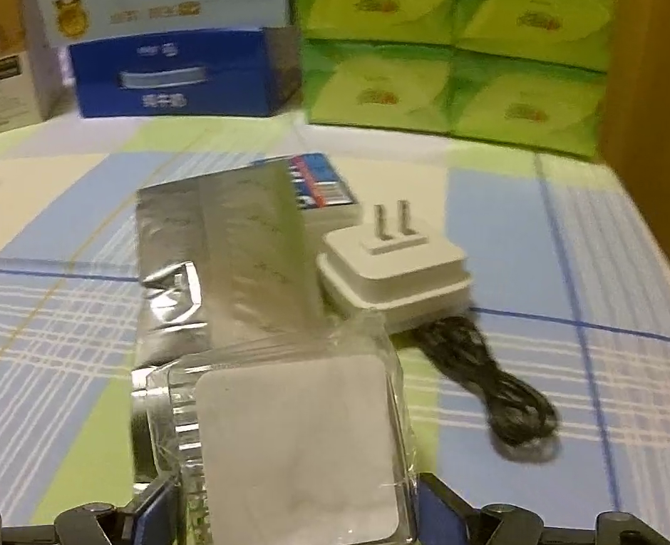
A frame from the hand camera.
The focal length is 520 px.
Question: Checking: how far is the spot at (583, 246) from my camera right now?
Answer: about 32.6 centimeters

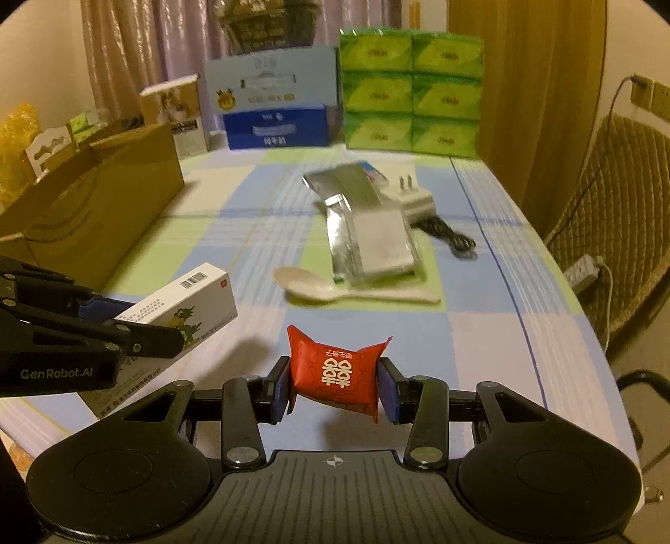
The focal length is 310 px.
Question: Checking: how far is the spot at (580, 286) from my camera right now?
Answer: about 60.8 centimeters

